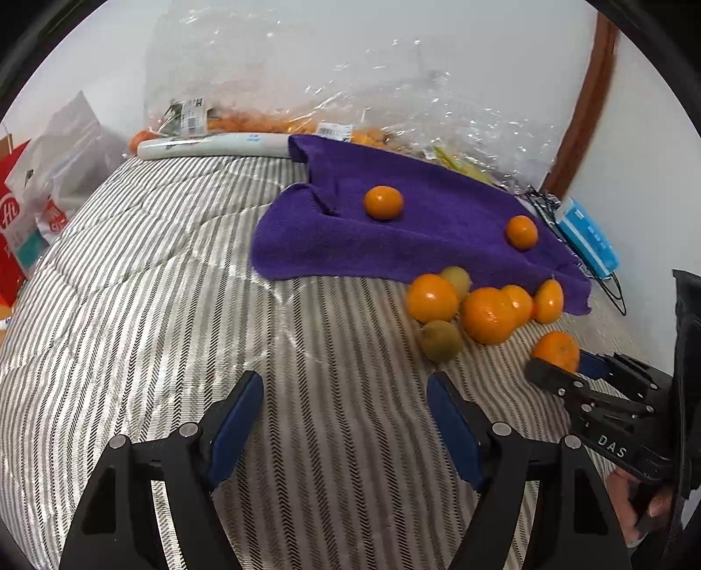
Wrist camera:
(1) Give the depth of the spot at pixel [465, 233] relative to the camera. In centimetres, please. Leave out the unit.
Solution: 26.8
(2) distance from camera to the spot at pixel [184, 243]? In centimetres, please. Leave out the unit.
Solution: 17.6
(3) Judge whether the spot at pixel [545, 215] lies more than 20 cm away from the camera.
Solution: Yes.
